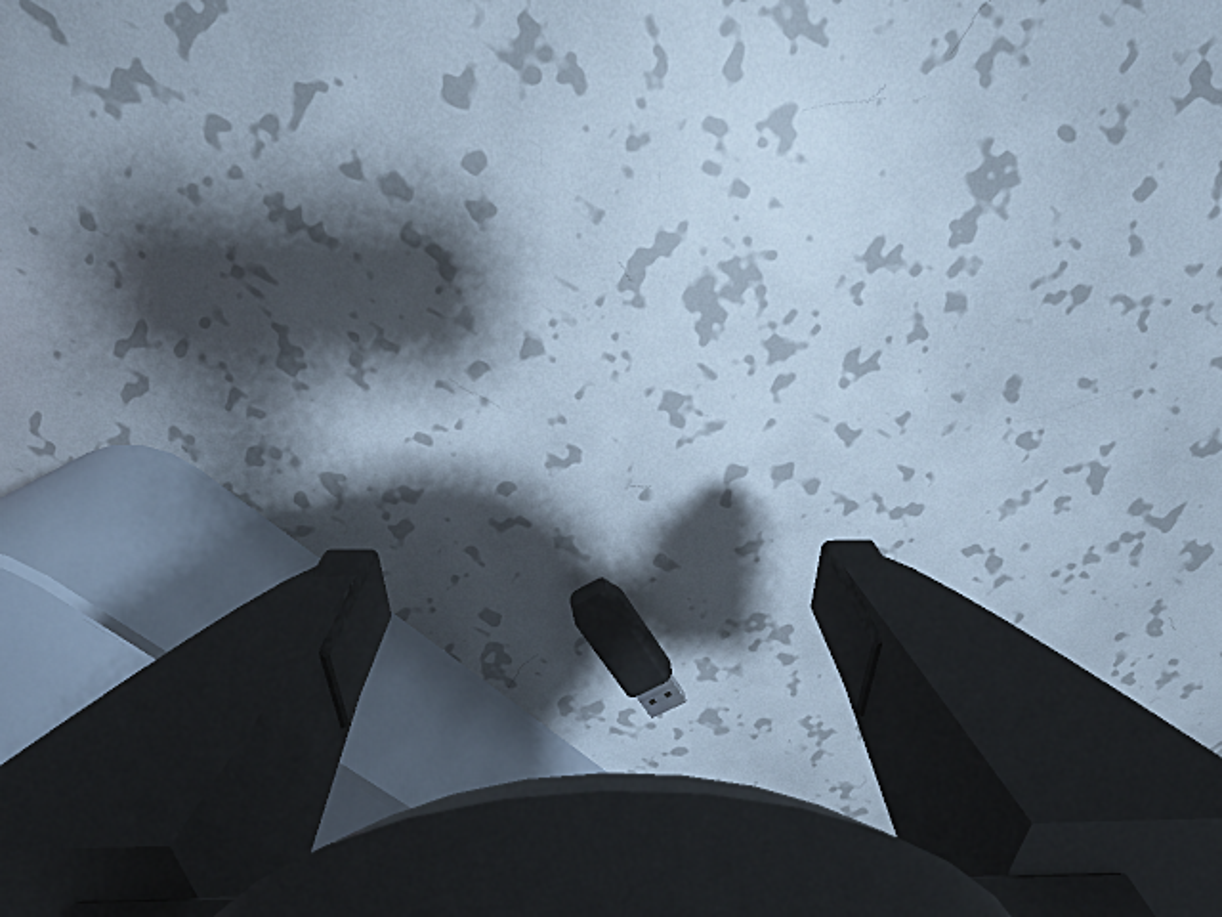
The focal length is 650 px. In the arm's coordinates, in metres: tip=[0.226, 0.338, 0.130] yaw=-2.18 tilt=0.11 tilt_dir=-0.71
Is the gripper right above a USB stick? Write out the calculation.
USB stick: pixel (625, 646)
Spot straight below the gripper: (597, 469)
Offset right in the picture ≈ 0.006 m
Offset up in the picture ≈ -0.049 m
Picture right, in the arm's axes = (cos(yaw), sin(yaw)) = (cos(-2.18), sin(-2.18)) = (-0.572, -0.820)
Picture up, in the arm's axes = (-sin(yaw), cos(yaw)) = (0.820, -0.572)
Move = offset right × picture right + offset up × picture up = 0.006 × (-0.572, -0.820) + (-0.049) × (0.820, -0.572) = (-0.044, 0.023) m
Target = tip + move = (0.226, 0.338) + (-0.044, 0.023) = (0.182, 0.361) m
Length of the move = √((-0.044)² + 0.023²) = 0.050 m
Lined up (within 0.02 m)? 0.050 ≥ 0.02, so no
